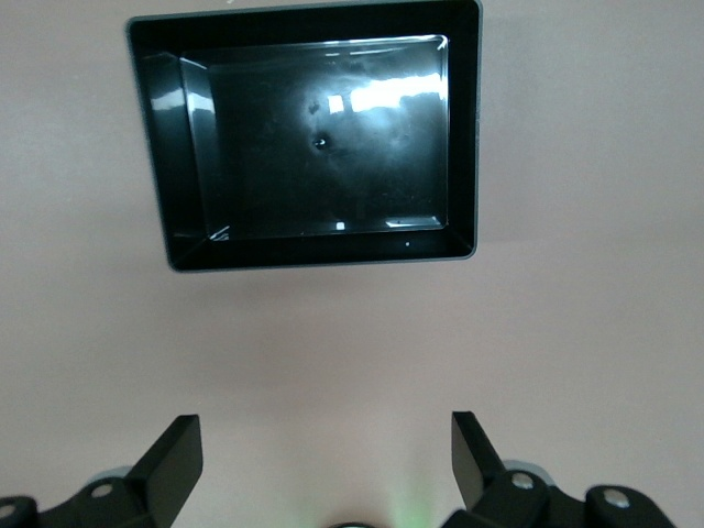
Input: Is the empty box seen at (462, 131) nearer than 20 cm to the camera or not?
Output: Nope
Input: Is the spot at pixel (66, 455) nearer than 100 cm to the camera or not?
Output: Yep
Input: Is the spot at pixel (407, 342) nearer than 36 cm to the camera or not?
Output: Nope
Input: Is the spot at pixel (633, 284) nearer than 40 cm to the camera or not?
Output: Nope
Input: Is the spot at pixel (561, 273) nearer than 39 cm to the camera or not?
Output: Nope
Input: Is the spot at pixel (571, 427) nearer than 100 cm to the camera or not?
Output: Yep
